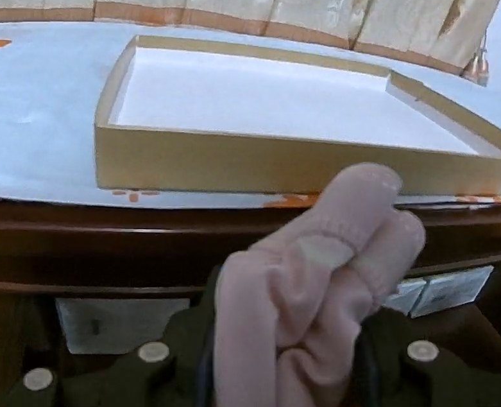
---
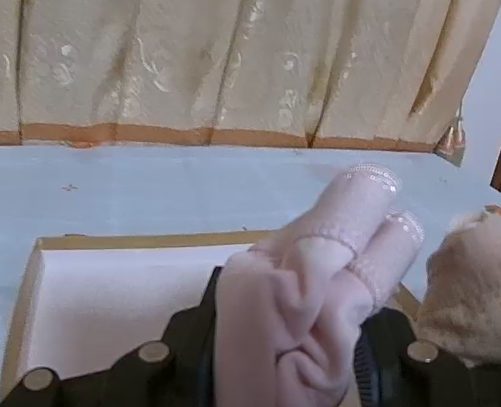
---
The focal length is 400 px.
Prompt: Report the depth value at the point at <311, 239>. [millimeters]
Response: 90 mm

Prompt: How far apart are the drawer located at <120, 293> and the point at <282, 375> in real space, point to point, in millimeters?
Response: 263 mm

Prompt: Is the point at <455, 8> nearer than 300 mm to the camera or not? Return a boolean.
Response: false

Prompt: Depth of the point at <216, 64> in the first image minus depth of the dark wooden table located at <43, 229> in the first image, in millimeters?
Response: 242 mm

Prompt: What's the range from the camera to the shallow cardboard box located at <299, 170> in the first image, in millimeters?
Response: 186 mm

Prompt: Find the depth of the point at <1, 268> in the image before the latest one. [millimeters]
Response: 165 mm

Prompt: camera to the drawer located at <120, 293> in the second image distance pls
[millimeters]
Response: 314 mm

